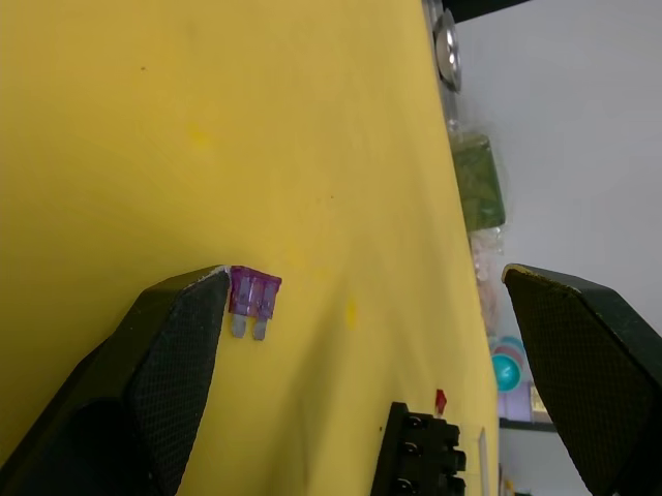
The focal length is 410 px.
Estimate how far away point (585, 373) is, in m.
0.070
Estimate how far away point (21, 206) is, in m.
0.067
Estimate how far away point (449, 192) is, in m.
0.454
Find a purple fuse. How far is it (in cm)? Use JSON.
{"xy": [253, 291], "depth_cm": 11.4}
